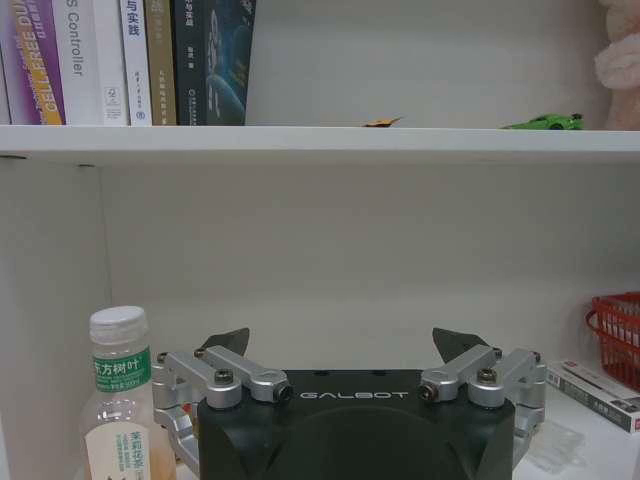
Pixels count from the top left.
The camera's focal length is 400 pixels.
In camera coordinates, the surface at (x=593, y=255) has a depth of 64 centimeters.
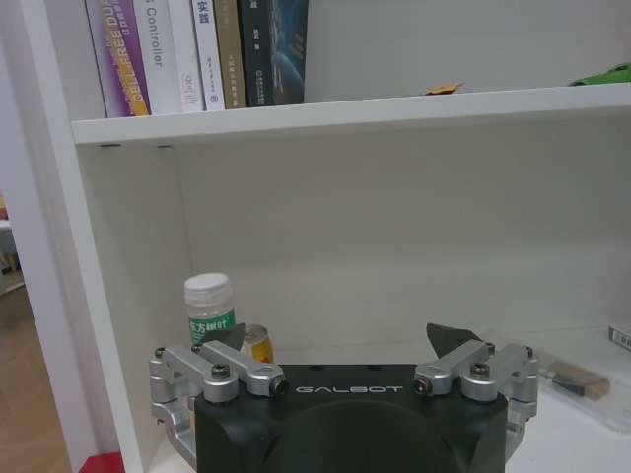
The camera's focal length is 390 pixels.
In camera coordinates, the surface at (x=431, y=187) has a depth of 56 centimeters.
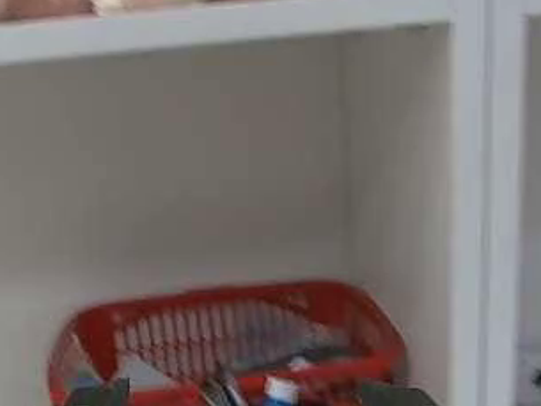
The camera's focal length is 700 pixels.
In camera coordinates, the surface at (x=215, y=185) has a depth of 60 centimeters.
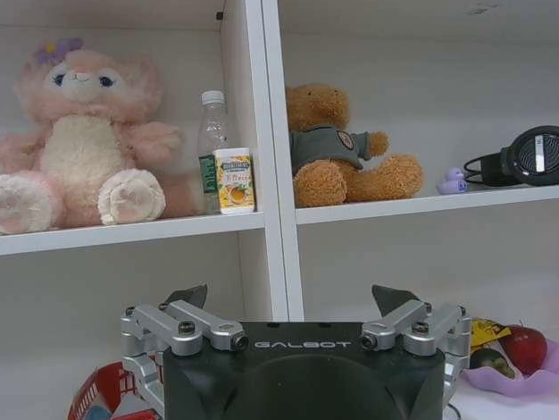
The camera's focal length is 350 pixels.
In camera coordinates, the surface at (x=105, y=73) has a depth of 47 centimeters.
